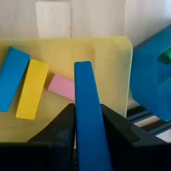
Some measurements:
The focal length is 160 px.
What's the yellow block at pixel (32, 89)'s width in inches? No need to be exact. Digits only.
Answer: 1
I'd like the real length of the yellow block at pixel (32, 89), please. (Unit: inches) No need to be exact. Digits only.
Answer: 3
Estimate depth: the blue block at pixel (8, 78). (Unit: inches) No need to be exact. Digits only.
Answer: 7
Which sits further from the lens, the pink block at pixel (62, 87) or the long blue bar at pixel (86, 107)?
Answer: pink block
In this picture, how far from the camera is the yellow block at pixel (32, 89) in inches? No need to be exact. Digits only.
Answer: 7
